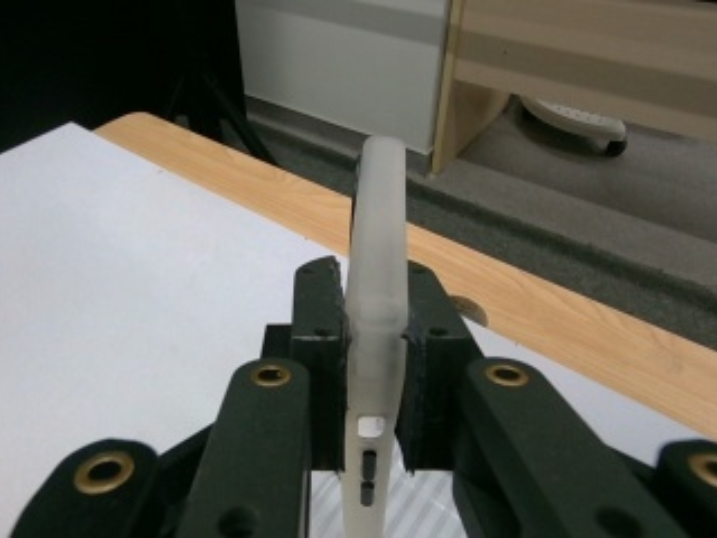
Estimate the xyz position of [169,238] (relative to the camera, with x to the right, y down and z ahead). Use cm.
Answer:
(-17.8, -2.8, 44.4)

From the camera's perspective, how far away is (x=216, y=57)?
4.844ft

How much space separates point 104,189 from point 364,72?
3.827 ft

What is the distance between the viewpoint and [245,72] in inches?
70.66

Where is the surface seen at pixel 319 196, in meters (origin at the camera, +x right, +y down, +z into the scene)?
(-0.043, -0.079, 0.527)

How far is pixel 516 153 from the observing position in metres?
1.697

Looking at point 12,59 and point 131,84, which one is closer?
point 12,59

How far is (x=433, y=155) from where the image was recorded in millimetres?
1565

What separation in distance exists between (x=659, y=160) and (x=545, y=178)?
40.3 cm

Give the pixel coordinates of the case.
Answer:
(375, 225)

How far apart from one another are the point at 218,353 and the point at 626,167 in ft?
5.408

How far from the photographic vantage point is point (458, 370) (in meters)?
0.077

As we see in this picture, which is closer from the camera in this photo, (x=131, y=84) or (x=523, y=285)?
(x=523, y=285)

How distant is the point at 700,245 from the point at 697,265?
0.286 ft

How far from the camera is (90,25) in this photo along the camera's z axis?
1.195 metres

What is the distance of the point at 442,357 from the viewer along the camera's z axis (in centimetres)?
7.6

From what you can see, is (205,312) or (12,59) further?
(12,59)

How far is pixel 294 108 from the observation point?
1.766m
